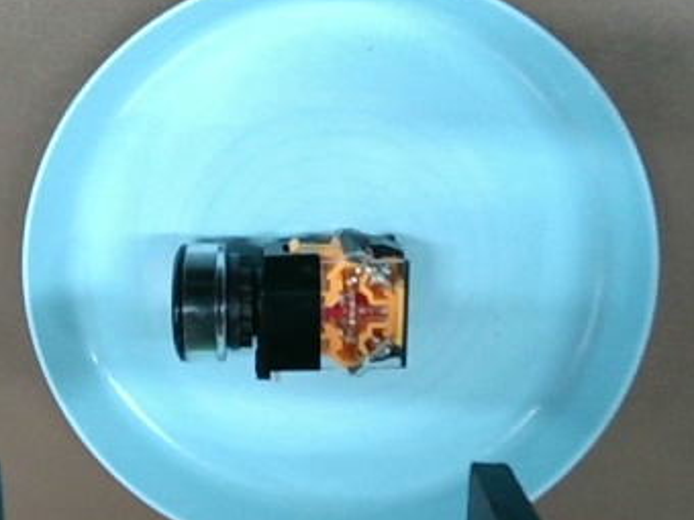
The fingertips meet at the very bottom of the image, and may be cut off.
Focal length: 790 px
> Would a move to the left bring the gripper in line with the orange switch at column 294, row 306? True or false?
false
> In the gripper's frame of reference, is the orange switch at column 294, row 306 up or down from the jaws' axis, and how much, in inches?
up 1.1
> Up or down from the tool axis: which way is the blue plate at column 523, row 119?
up
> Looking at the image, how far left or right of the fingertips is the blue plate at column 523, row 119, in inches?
right 3.2
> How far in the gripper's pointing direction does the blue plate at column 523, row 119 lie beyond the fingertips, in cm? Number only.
7.4
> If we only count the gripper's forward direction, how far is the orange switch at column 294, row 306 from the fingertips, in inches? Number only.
2.4
